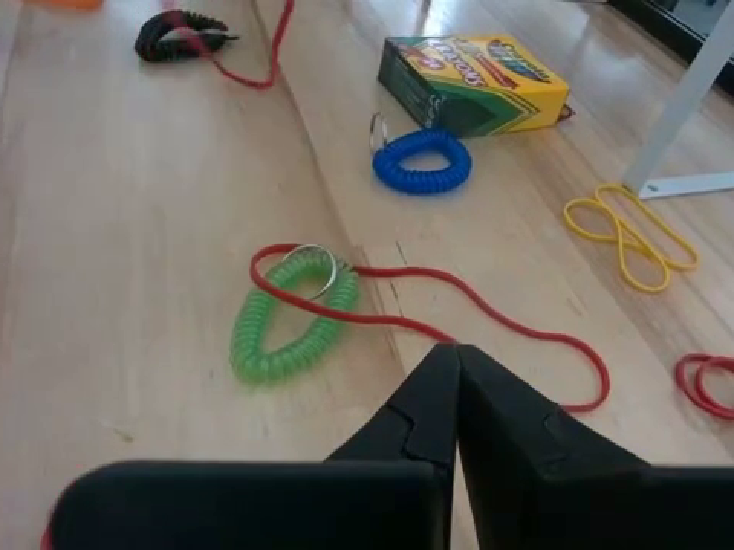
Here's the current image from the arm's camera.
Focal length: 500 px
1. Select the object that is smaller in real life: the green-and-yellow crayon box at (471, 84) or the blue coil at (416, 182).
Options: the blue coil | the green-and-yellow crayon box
the blue coil
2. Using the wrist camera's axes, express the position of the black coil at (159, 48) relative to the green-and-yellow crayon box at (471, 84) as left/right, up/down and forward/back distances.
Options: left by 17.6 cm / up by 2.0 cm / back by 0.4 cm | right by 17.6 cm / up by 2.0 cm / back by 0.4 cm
left by 17.6 cm / up by 2.0 cm / back by 0.4 cm
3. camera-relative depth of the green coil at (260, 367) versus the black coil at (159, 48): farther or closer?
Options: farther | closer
closer
